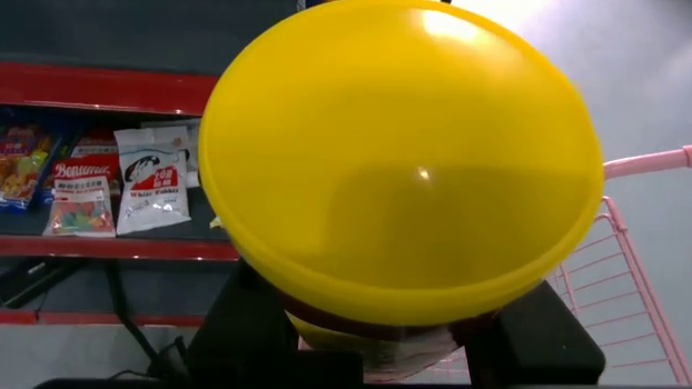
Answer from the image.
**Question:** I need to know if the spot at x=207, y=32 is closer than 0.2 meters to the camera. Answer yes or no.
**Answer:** no

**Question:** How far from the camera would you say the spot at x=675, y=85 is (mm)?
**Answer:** It's roughly 1956 millimeters from the lens.

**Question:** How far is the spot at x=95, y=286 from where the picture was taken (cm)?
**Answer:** Somewhere near 99.6 centimeters.

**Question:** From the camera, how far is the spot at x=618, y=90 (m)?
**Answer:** About 1.911 meters.

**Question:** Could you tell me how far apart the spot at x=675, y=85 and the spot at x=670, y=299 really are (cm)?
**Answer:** Straight line: 129.9 centimeters.

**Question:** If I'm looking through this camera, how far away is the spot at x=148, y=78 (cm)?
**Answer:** That's 34.3 centimeters.

